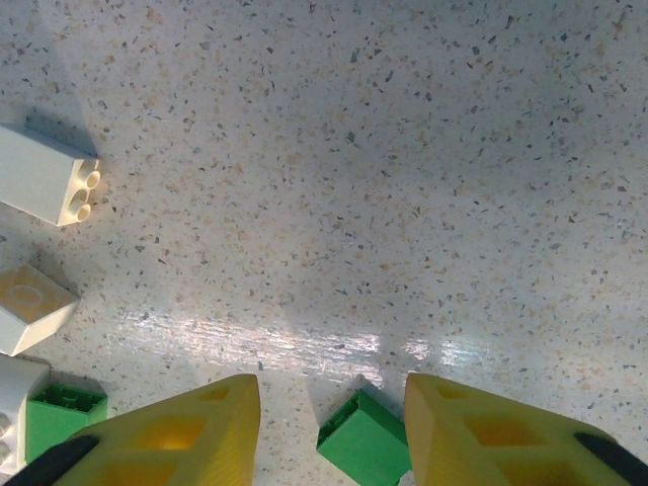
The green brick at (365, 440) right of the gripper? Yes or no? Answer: Yes.
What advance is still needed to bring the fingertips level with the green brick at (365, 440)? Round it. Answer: 5 cm.
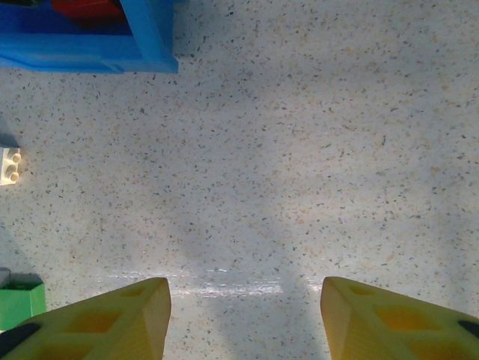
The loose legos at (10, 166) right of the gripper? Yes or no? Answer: No.
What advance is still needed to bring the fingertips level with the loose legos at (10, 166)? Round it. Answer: 16 cm.
